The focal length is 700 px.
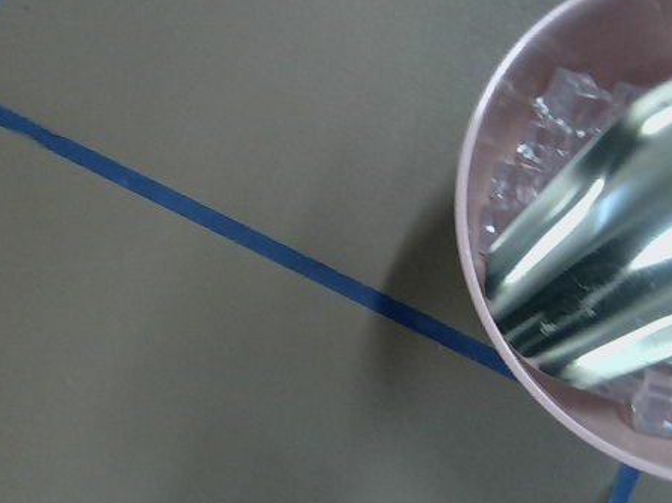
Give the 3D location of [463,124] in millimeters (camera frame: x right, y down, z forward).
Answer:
(67, -67, 363)

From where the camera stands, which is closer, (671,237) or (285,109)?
(671,237)

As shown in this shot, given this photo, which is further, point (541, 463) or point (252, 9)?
point (252, 9)

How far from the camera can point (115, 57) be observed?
0.372 m

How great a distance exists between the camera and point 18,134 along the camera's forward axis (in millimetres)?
368

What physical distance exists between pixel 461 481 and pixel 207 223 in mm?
181

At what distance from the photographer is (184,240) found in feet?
1.176

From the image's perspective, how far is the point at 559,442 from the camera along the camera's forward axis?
340 mm

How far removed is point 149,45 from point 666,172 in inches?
10.34

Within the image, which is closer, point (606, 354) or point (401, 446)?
point (606, 354)

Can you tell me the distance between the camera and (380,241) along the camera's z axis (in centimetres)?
35.6

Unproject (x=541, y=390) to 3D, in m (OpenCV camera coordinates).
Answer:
(0.078, 0.053, 0.261)

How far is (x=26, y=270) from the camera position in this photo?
1.177ft

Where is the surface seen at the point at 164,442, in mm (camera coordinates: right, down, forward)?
(-83, 93, 346)

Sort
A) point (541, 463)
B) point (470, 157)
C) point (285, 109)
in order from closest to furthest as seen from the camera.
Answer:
point (470, 157) < point (541, 463) < point (285, 109)

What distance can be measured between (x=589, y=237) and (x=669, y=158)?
0.044m

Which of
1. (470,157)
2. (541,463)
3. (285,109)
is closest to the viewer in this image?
(470,157)

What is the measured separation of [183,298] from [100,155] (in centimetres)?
8.6

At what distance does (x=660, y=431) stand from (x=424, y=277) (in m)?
0.129

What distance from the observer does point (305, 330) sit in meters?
0.351

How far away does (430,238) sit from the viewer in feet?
1.165

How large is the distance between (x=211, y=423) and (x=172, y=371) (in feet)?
0.107

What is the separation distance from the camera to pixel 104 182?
363 millimetres
